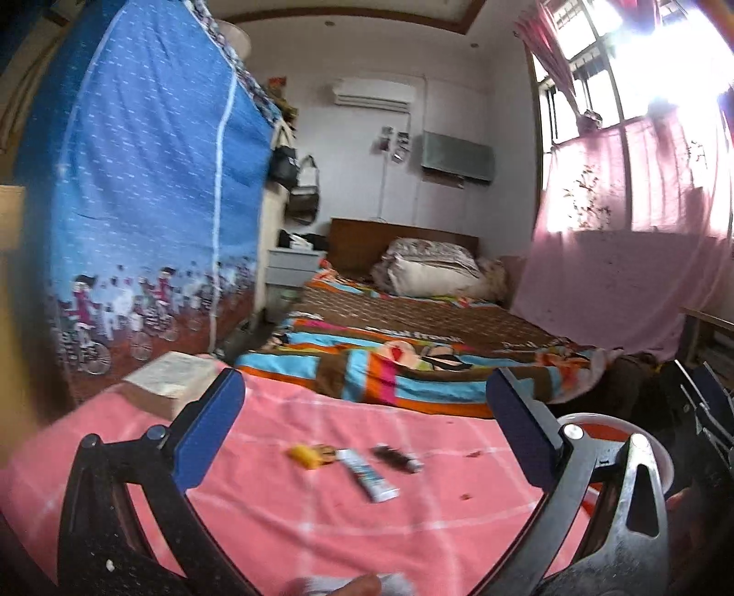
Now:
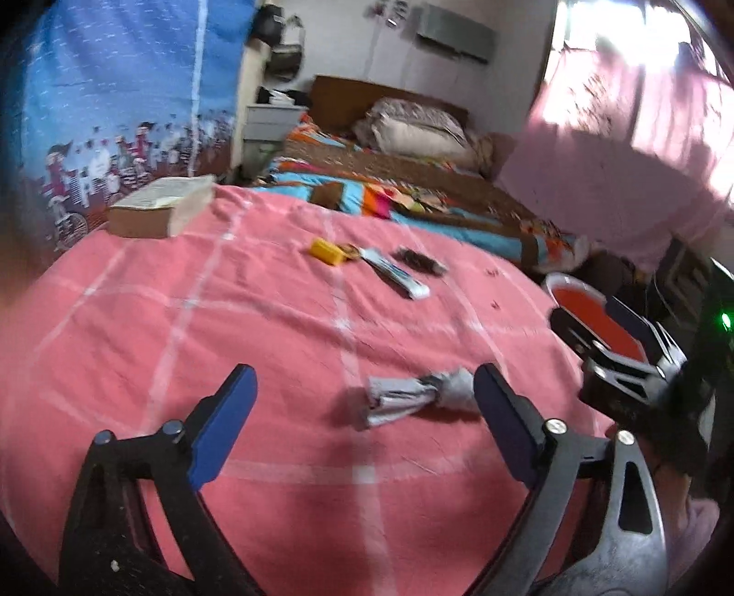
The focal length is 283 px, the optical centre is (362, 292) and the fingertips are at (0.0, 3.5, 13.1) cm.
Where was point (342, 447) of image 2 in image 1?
out of view
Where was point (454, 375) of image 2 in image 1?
[387, 578]
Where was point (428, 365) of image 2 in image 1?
[372, 566]
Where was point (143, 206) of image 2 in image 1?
[151, 388]
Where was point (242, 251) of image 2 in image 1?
[232, 449]
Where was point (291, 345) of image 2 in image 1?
[260, 540]
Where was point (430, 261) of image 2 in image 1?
[405, 458]
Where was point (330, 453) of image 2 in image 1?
out of view
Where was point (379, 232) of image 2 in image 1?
[363, 424]
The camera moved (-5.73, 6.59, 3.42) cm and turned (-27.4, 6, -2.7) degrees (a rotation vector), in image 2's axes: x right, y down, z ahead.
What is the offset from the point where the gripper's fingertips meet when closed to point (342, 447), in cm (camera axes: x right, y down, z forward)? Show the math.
Match in image 1: out of view, so can't triangulate
Depth by eye ≈ 11.9 cm
Right of the camera ≈ -0.9 cm
Down from the camera ≈ 7.3 cm
From the fingertips = (right, down, depth) - fingertips = (-0.9, 7.3, 11.9) - (0.0, 3.5, 13.1) = (-0.9, 3.8, -1.2) cm
Would closing now pinch that exact spot? no
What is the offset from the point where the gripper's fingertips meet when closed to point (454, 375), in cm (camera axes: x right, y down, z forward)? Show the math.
Match in image 1: (387, 578)
Lens distortion: significant, but it mostly cancels in the depth
With the camera's turn undone = (387, 578) rotated by (27.4, -6, 2.7) degrees = (347, 383)
Parallax in x = 347 - 454 = -107 px
Pixels from centre = 347 - 362 = -15 px
Depth = (focal length × move right - pixels from centre × move ahead) / parallax = (283 × (-5.73) - (-15) × 3.42) / (-107) = (-1621.59 - (-51.3)) / (-107) = -1570.29 / (-107) = 14.7 cm
Right of the camera ≈ 5.1 cm
Down from the camera ≈ 4.6 cm
From the fingertips = (right, down, depth) - fingertips = (5.1, 4.6, 14.7) - (0.0, 3.5, 13.1) = (5.1, 1.1, 1.6) cm
Would closing now pinch that exact spot? no
